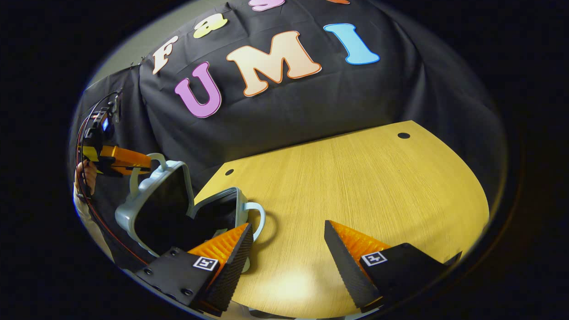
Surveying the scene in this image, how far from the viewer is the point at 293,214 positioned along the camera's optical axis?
1.209 feet

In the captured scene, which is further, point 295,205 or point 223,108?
point 223,108

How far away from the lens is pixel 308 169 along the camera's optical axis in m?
0.528

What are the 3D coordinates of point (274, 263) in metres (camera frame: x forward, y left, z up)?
(0.246, 0.023, -0.261)

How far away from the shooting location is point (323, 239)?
0.265 metres

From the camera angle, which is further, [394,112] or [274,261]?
[394,112]

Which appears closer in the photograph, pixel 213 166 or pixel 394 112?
pixel 394 112

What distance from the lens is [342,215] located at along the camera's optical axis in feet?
0.996

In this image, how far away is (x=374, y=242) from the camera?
3.22 inches

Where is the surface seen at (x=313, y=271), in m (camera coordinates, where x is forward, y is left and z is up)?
(0.201, -0.057, -0.249)

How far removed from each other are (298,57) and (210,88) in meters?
0.450

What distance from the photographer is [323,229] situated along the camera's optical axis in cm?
29.1

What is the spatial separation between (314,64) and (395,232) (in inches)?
27.45

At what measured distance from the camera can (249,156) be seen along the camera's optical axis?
81.4 cm

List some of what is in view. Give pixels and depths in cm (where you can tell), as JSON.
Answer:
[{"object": "lid", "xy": [149, 199]}, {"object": "bare tabletop", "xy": [359, 186], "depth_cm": 36.1}, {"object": "suitcase", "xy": [176, 208]}]

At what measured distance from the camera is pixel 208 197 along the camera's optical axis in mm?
462

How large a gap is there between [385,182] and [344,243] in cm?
32.5

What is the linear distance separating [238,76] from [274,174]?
53.5 cm
